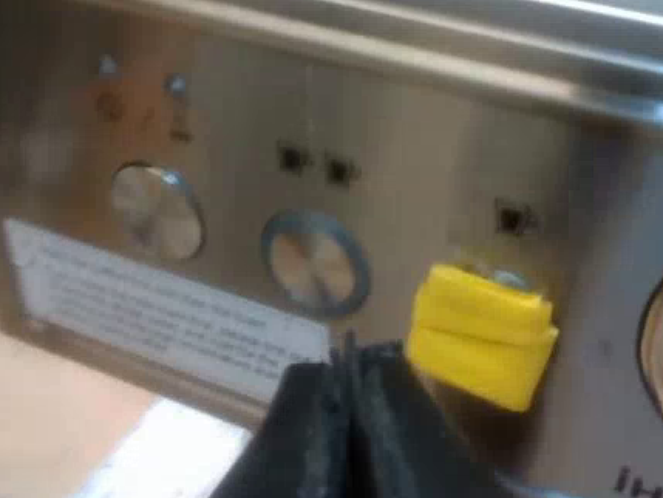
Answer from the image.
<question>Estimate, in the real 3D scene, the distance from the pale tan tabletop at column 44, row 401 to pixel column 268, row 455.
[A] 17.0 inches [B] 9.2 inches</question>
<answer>[A] 17.0 inches</answer>
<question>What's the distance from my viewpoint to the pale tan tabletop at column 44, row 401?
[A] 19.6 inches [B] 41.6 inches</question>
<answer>[A] 19.6 inches</answer>
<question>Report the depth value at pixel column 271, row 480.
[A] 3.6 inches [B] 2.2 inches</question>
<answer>[A] 3.6 inches</answer>
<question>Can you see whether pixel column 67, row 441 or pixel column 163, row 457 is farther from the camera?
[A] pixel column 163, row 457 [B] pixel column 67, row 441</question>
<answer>[B] pixel column 67, row 441</answer>
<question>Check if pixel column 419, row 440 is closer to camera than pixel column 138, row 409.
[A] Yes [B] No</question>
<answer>[A] Yes</answer>
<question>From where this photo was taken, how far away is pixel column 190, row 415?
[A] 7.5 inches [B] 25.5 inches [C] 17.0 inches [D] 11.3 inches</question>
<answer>[C] 17.0 inches</answer>
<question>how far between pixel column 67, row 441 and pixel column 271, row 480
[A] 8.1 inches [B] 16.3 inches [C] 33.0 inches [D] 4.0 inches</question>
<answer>[B] 16.3 inches</answer>
